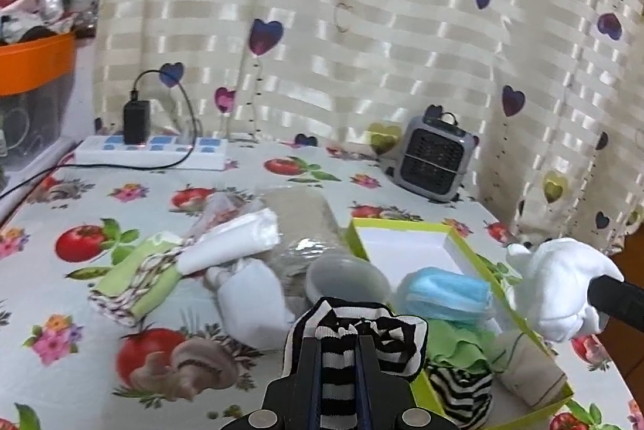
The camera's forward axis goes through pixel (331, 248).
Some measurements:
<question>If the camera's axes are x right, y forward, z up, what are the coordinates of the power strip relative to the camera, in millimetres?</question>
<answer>[-264, 501, 160]</answer>
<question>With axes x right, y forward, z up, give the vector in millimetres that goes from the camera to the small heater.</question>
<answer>[169, 578, 170]</answer>
